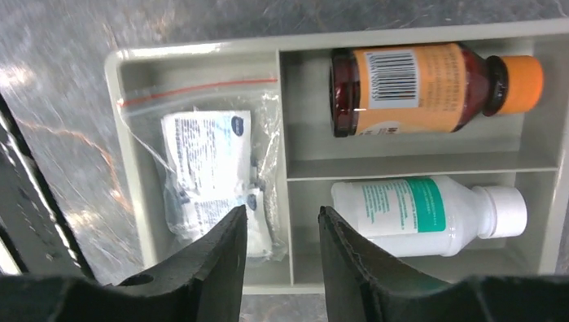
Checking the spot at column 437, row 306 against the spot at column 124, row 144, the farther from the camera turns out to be the spot at column 124, row 144.
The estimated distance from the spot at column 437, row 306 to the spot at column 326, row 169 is 17.2 centimetres.
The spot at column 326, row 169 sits 21.1 centimetres from the camera.
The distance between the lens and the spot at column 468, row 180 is 21.5 centimetres.
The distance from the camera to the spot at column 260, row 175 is 22.3 centimetres.
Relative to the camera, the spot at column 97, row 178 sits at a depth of 23.2 centimetres.
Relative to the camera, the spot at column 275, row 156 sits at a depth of 22.0 centimetres.
